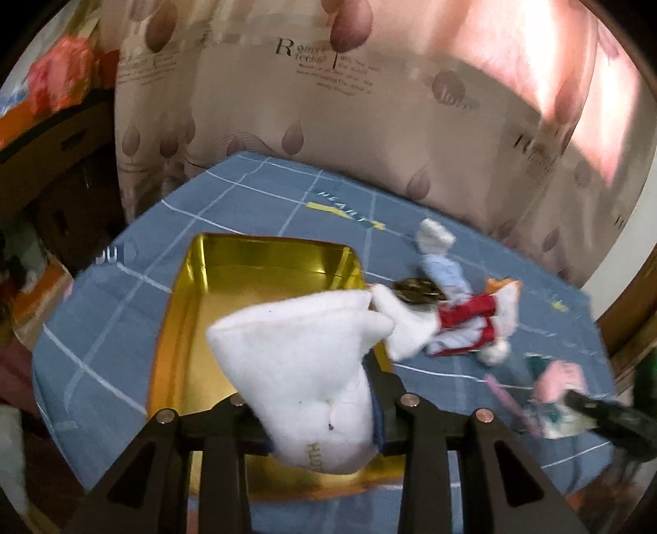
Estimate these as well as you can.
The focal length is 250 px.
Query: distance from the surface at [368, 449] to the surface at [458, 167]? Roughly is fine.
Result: Somewhere around 22 inches.
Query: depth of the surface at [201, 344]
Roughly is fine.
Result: About 8 inches.
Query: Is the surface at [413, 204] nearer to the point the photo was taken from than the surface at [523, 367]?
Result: No.
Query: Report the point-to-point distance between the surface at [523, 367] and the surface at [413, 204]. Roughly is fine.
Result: Straight line: 16 inches.
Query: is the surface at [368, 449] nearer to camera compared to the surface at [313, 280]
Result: Yes.
